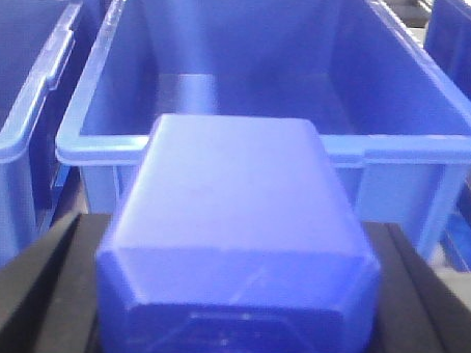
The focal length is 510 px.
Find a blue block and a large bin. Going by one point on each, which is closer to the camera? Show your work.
Blue block: at (240, 268), depth ≈ 7.3 cm
Large bin: at (302, 45), depth ≈ 80.9 cm
Compare the depths: 7.3 < 80.9
Closer to the camera: blue block
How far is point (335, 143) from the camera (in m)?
0.39
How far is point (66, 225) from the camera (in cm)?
10.5
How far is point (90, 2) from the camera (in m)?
0.68
